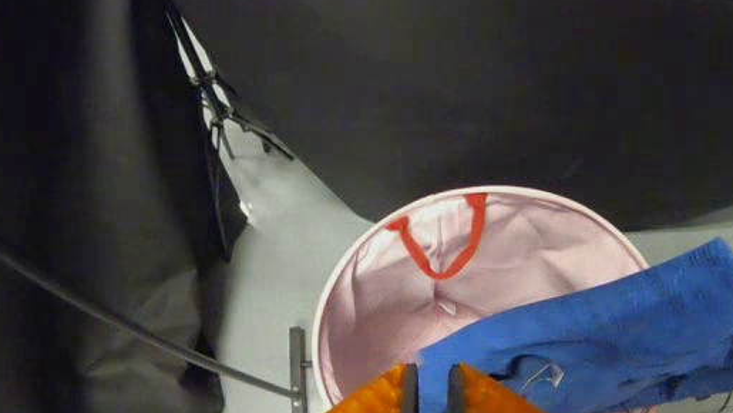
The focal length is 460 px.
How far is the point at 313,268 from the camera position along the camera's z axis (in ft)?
2.69

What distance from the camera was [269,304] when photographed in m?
0.81

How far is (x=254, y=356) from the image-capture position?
2.584 feet

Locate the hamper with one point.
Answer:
(392, 294)

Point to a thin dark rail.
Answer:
(37, 276)

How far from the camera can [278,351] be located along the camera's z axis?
78.1 cm

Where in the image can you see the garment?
(621, 335)

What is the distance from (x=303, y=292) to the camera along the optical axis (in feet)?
2.65
